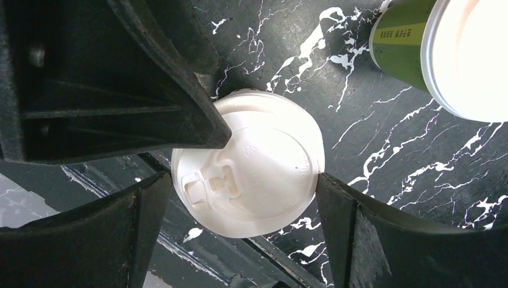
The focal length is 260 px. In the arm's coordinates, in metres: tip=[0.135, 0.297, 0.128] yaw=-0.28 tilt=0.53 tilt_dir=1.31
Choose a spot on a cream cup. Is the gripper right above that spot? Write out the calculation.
Cream cup: pixel (248, 162)
Going straight down, the gripper lands at: (240, 177)
Gap right in the picture ≈ 0.005 m
Gap up in the picture ≈ 0.014 m
Picture right, in the arm's axes = (cos(yaw), sin(yaw)) = (cos(-0.28), sin(-0.28)) = (0.961, -0.276)
Picture up, in the arm's axes = (-sin(yaw), cos(yaw)) = (0.276, 0.961)
Move = gap right · picture right + gap up · picture up = 0.005 · (0.961, -0.276) + 0.014 · (0.276, 0.961) = (0.009, 0.012) m
Goal = tip + move = (0.135, 0.297) + (0.009, 0.012) = (0.144, 0.309) m
Length of the move = √(0.009² + 0.012²) = 0.015 m
Lined up (within 0.02 m)? 0.015 < 0.02, so yes
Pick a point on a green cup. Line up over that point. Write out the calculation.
Green cup: pixel (407, 41)
Going straight down, the gripper lands at: (240, 177)
Gap right in the picture ≈ 0.102 m
Gap up in the picture ≈ 0.074 m
Picture right, in the arm's axes = (cos(yaw), sin(yaw)) = (cos(-0.28), sin(-0.28)) = (0.961, -0.276)
Picture up, in the arm's axes = (-sin(yaw), cos(yaw)) = (0.276, 0.961)
Move = gap right · picture right + gap up · picture up = 0.102 · (0.961, -0.276) + 0.074 · (0.276, 0.961) = (0.118, 0.043) m
Goal = tip + move = (0.135, 0.297) + (0.118, 0.043) = (0.253, 0.340) m
Length of the move = √(0.118² + 0.043²) = 0.126 m
Lined up before the move (within 0.02 m)? 0.126 ≥ 0.02, so no
